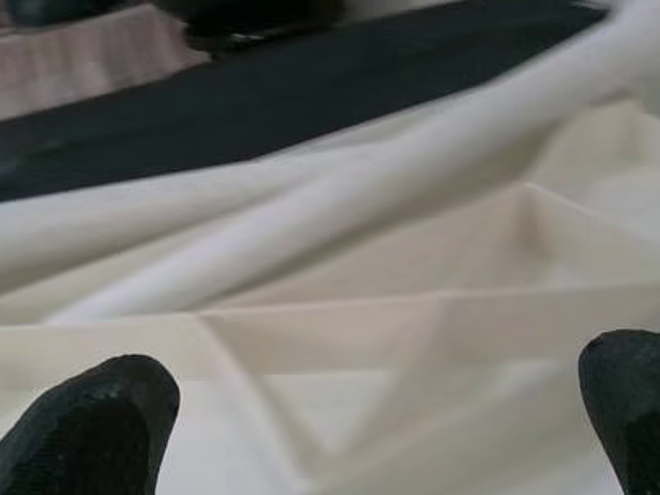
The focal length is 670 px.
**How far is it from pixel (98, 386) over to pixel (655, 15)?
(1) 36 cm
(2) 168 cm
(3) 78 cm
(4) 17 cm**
1

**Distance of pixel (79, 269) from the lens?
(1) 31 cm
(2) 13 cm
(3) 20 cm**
1

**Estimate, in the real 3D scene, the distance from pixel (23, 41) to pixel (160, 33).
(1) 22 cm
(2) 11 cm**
1

